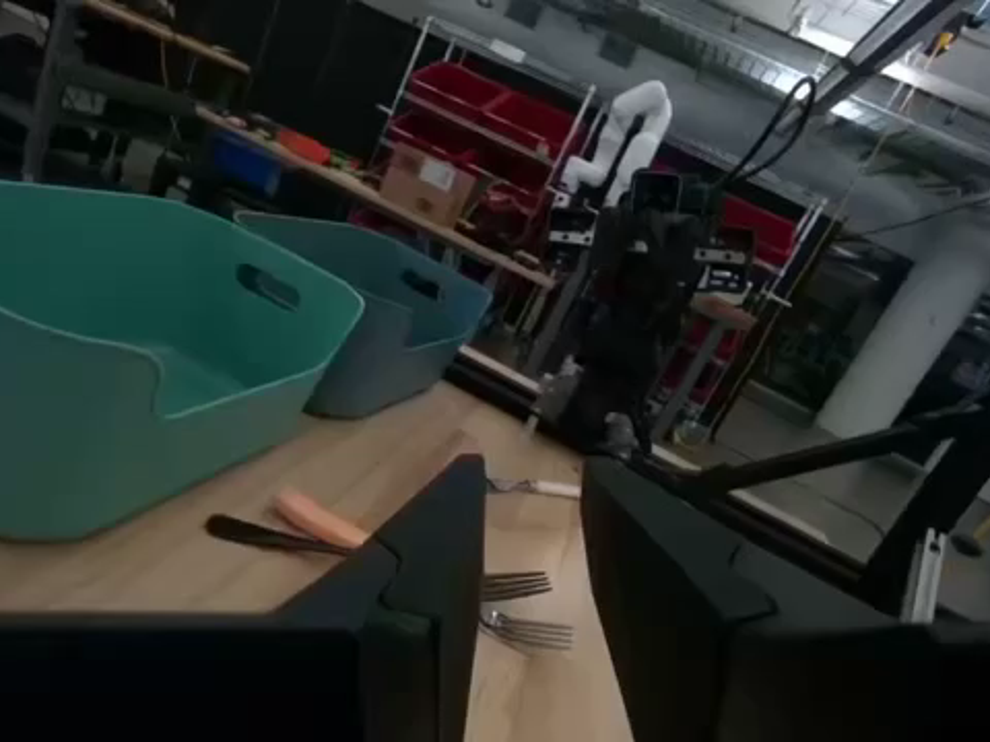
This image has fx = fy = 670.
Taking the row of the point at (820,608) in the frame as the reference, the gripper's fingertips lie above it.
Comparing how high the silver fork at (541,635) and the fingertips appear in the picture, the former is lower.
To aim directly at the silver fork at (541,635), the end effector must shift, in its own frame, down.
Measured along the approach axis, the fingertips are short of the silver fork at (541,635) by 24.4 cm.
